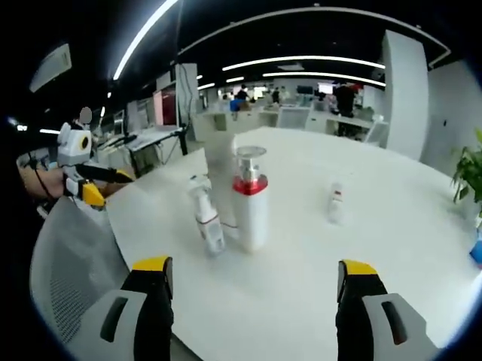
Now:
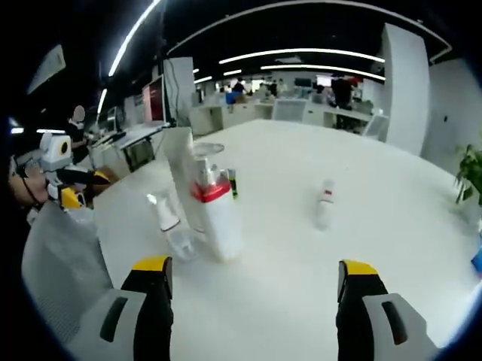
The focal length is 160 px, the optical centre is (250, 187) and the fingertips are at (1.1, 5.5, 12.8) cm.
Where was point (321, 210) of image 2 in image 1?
[333, 208]
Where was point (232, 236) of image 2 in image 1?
[262, 229]
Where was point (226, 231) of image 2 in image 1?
[259, 224]
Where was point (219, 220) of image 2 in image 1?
[255, 214]
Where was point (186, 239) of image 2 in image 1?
[220, 232]
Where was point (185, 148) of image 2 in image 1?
[228, 149]
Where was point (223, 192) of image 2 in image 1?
[262, 188]
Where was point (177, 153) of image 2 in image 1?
[218, 153]
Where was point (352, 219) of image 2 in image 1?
[359, 216]
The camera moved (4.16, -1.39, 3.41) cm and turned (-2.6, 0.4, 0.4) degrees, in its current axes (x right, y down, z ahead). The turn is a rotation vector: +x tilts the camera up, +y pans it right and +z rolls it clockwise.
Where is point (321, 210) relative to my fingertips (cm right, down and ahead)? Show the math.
Match in image 1: (333, 208)
Lens distortion: too large to triangulate
Estimated depth ≈ 27.4 cm
Right of the camera ≈ 13.3 cm
Down from the camera ≈ 4.4 cm
From the fingertips = (right, down, depth) - fingertips = (13.3, 4.4, 27.4) - (1.1, 5.5, 12.8) = (12.2, -1.1, 14.6) cm
Between the fingers? no
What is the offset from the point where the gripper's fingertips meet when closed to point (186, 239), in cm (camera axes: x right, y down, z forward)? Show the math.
Match in image 1: (220, 232)
Lens distortion: too large to triangulate
Estimated depth ≈ 20.0 cm
Right of the camera ≈ -8.9 cm
Down from the camera ≈ 7.3 cm
From the fingertips = (right, down, depth) - fingertips = (-8.9, 7.3, 20.0) - (1.1, 5.5, 12.8) = (-10.0, 1.8, 7.2) cm
Between the fingers? no
